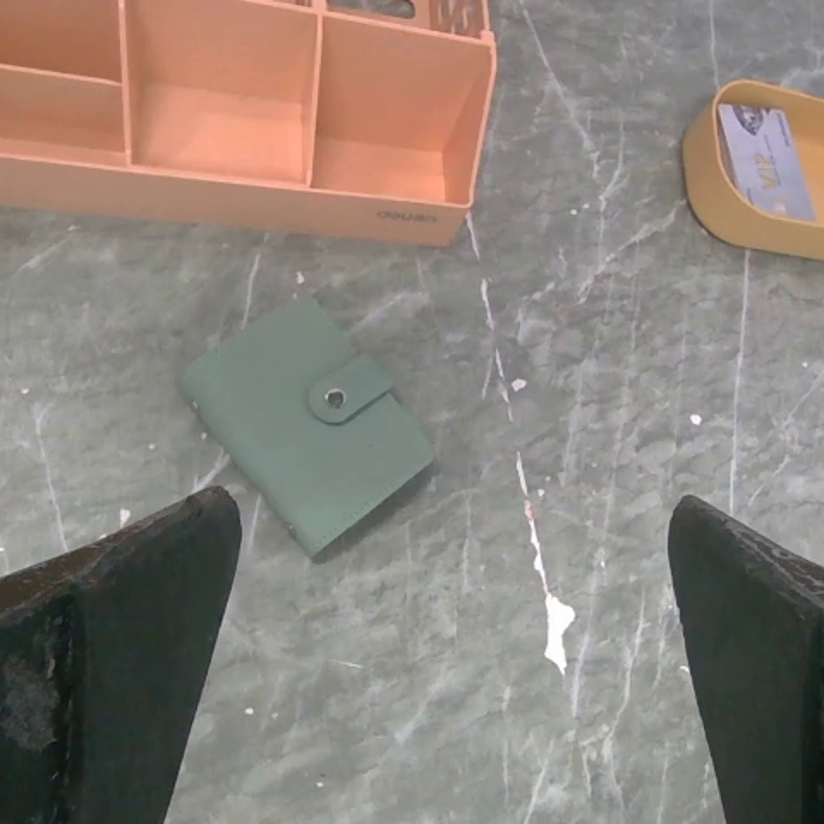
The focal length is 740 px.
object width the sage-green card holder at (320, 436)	10.5 cm
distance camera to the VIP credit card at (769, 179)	47.1 cm
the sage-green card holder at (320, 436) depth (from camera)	35.0 cm
